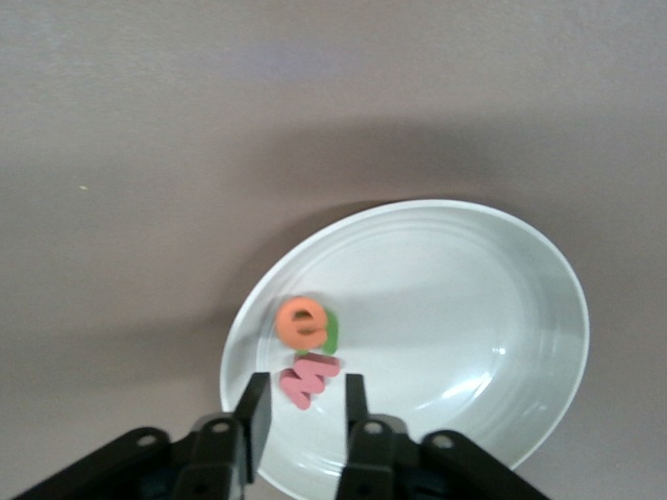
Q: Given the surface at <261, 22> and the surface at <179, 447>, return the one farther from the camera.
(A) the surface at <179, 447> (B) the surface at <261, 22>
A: (B) the surface at <261, 22>
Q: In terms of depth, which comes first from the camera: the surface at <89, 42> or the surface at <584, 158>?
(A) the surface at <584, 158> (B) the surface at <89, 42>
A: (B) the surface at <89, 42>
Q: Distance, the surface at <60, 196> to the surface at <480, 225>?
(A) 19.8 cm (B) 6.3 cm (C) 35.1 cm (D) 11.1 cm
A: (A) 19.8 cm
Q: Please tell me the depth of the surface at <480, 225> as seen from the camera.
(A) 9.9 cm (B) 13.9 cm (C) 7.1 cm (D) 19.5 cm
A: (D) 19.5 cm
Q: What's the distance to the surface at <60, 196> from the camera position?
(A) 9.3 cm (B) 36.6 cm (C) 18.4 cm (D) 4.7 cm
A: (C) 18.4 cm
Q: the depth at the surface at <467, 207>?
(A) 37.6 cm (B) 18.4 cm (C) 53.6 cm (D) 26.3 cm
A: (B) 18.4 cm
